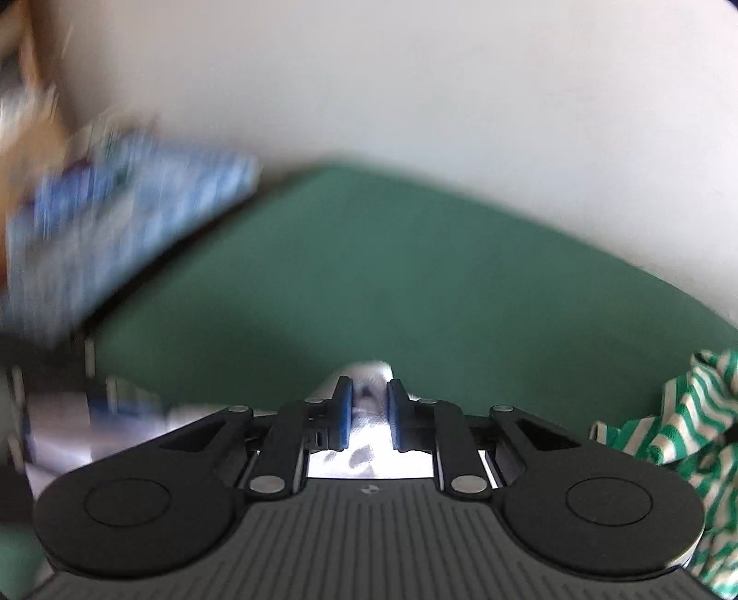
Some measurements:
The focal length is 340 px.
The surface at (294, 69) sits 17 inches from the camera.
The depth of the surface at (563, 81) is 11 inches.
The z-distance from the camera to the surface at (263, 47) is 16 inches.
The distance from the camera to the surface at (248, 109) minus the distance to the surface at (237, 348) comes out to 7 inches.
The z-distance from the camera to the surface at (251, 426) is 3 inches.
